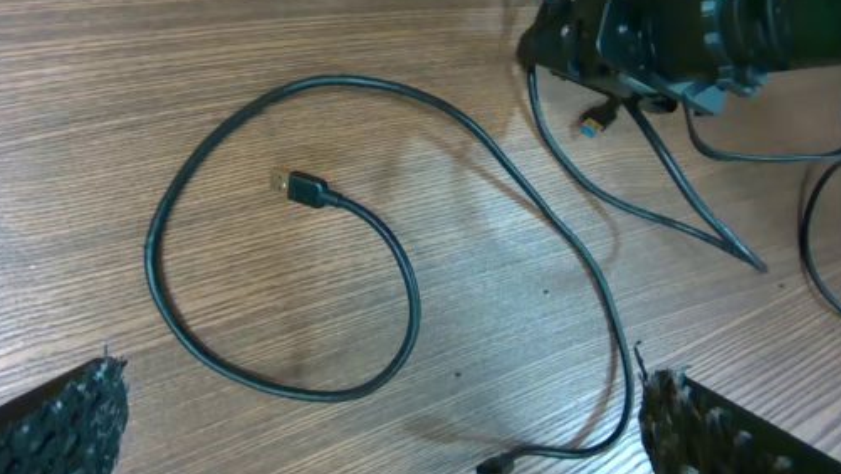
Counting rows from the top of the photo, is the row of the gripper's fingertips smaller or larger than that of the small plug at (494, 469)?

smaller

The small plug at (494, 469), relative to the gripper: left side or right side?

right

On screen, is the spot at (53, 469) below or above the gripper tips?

below

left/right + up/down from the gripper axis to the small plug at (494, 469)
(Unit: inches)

right: 2.2, then down: 7.6

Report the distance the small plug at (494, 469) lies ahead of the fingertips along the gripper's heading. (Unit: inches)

5.3

